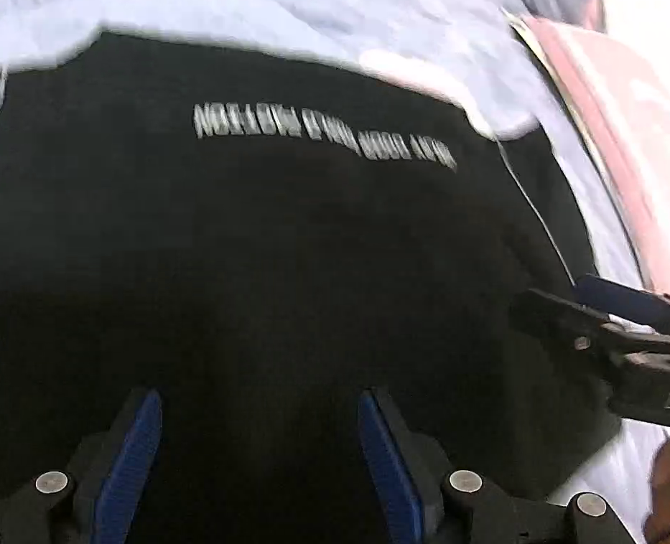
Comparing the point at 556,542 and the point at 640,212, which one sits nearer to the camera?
the point at 556,542

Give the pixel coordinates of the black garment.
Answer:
[202,327]

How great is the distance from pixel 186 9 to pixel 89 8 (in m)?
0.088

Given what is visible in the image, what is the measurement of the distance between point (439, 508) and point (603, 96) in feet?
2.453

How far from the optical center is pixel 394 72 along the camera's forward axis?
1.420 ft

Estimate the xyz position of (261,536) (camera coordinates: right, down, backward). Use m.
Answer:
(-0.022, 0.091, -0.131)

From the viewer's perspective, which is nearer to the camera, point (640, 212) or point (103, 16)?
point (103, 16)

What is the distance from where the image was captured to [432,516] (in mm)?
68

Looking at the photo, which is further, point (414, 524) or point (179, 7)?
point (179, 7)

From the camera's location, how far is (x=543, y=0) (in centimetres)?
69.8

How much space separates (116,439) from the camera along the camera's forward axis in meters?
0.079

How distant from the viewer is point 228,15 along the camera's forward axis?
349 millimetres

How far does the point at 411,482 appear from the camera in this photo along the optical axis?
0.077 metres

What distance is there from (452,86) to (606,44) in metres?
0.489

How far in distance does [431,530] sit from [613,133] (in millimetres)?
717

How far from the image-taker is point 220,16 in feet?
1.126

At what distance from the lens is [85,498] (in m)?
0.060

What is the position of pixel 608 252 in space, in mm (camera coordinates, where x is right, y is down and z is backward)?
(377, -26, -522)
